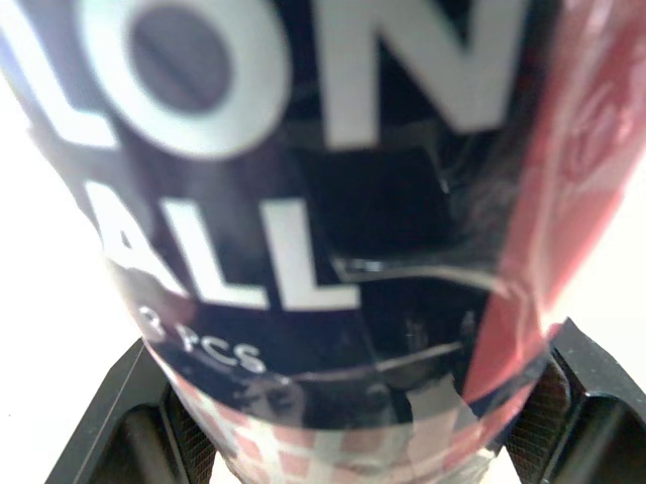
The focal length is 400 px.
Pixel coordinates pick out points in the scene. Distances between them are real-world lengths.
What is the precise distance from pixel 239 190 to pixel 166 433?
0.044 m

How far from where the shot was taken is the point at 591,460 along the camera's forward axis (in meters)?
0.059

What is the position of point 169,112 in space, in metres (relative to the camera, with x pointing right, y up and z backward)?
(-0.014, 0.012, -0.036)

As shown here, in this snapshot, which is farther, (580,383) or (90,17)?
(580,383)

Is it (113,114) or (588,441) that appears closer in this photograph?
(113,114)

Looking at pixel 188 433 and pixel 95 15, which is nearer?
pixel 95 15

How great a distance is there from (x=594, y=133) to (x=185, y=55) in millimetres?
41

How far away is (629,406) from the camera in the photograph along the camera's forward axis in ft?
0.181

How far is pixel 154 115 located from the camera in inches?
1.43

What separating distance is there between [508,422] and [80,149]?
6.8 cm

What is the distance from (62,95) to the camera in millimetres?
38

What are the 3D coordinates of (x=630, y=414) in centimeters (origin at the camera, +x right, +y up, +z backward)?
(4.3, -2.5, -5.5)

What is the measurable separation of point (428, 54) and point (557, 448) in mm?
63

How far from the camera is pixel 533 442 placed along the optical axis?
0.065 meters

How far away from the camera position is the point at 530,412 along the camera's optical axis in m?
0.066

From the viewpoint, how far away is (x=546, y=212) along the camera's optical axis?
4.3cm

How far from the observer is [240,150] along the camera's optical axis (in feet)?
0.120

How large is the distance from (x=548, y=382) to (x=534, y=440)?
0.012 metres

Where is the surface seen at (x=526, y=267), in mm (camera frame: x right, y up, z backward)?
(24, -3, -47)

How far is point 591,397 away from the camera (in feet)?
0.183
